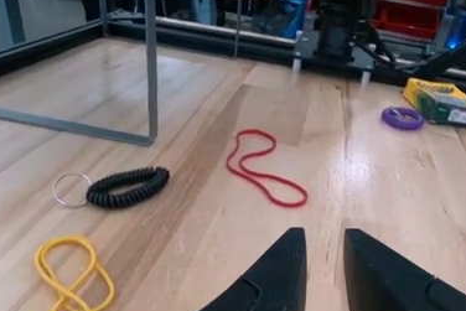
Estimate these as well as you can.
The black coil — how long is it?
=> 5.8 cm.
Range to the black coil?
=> 29.9 cm.
